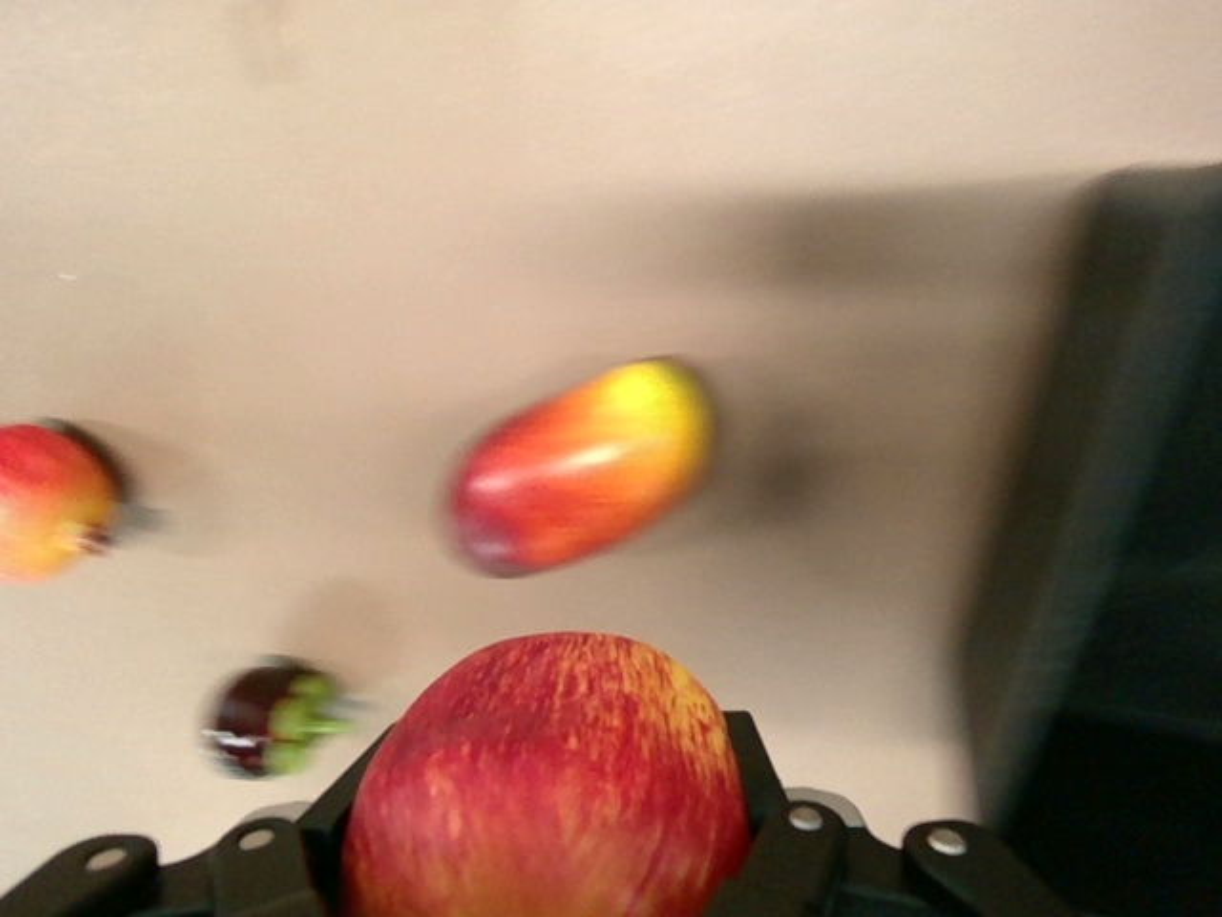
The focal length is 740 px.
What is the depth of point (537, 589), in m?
0.371
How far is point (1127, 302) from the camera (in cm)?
18.8
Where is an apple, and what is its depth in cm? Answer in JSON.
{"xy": [545, 782], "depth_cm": 10.0}
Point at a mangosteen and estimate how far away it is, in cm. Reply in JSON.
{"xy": [275, 715], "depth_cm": 39.9}
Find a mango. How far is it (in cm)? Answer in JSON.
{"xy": [583, 470], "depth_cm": 27.4}
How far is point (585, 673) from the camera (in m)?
0.121
